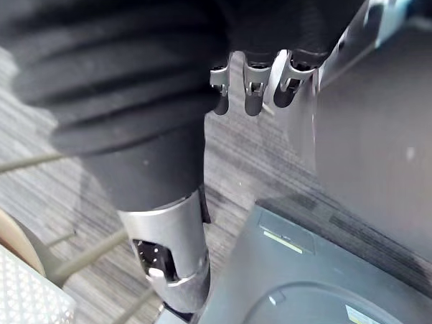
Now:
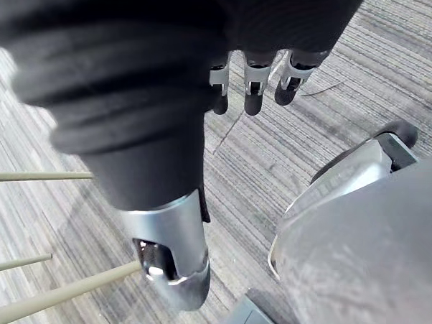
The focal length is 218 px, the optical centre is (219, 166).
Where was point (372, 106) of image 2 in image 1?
hidden
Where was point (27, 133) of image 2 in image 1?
[5, 128]
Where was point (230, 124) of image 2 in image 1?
hidden
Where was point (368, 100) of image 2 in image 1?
hidden
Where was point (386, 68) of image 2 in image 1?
hidden
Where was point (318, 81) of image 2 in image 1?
hidden
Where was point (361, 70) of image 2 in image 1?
hidden
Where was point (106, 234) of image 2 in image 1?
hidden
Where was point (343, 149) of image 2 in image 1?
hidden
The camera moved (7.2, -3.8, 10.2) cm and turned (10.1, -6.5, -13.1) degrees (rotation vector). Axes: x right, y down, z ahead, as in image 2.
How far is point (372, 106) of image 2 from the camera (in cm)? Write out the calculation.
In image 1: hidden, so can't triangulate
Depth by eye ~ 40.4 cm
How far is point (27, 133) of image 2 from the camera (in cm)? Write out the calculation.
In image 1: (5, 128)
Lens distortion: small
Without the rotation = (5, 128) rotated by (-10.1, 6.5, 13.1) degrees = (62, 129)
Parallax in x = 62 - 27 = 35 px
Pixels from centre = 62 - 219 = -157 px
Depth = (focal length * move right - pixels from centre * move ahead) / parallax = (218 * 7.2 - (-157) * 10.2) / 35 = (1569.6 - (-1601.4)) / 35 = 3171 / 35 = 90.6 cm
